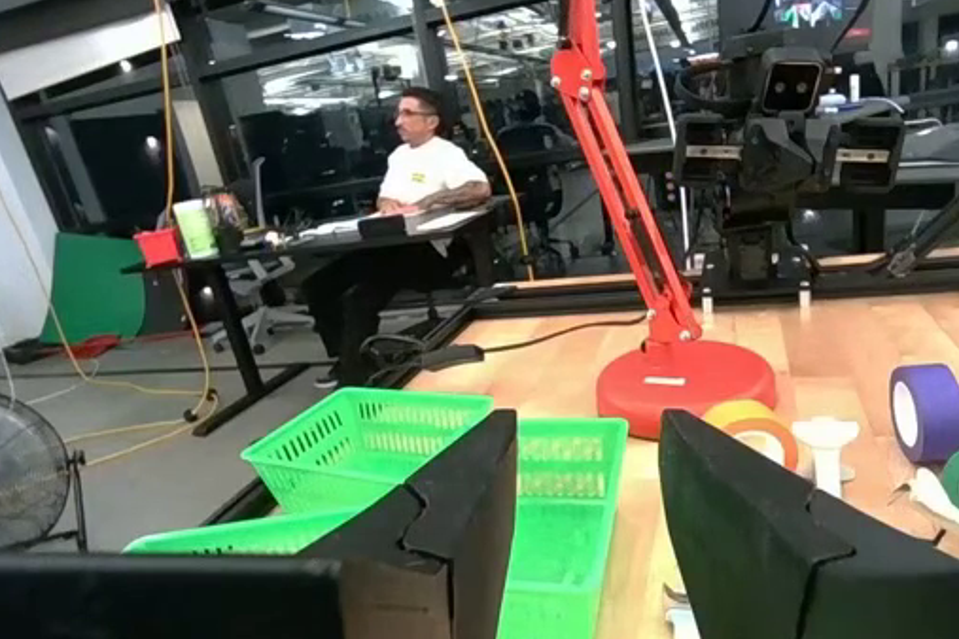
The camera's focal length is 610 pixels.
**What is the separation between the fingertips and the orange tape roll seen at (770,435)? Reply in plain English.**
That's about 0.310 meters.

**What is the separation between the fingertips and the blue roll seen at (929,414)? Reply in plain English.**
That's about 0.357 meters.

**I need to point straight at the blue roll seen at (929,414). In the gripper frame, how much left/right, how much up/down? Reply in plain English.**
Go 0.236 meters right and 0.122 meters down.

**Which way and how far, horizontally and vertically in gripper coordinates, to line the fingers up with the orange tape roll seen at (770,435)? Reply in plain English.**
You'd move 0.140 meters right and 0.137 meters down.

